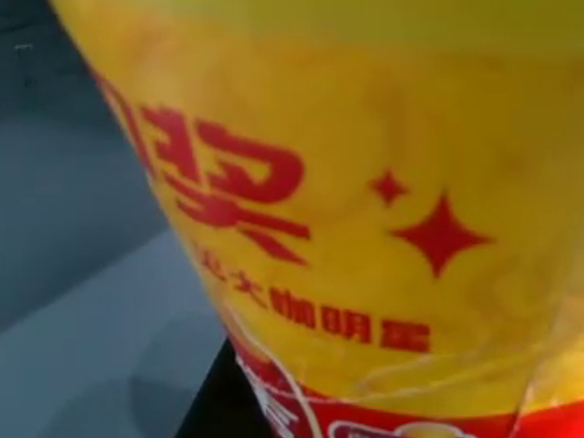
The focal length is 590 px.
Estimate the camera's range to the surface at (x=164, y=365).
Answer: That's 28.6cm.
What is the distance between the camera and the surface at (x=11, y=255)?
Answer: 32.5cm or so.
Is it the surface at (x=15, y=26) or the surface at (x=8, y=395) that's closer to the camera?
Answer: Looks like the surface at (x=8, y=395).
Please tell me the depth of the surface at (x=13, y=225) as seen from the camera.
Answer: I'd estimate 34.0cm.
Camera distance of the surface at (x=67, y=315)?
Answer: Roughly 30.2cm.
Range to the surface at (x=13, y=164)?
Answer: It's roughly 37.3cm from the lens.
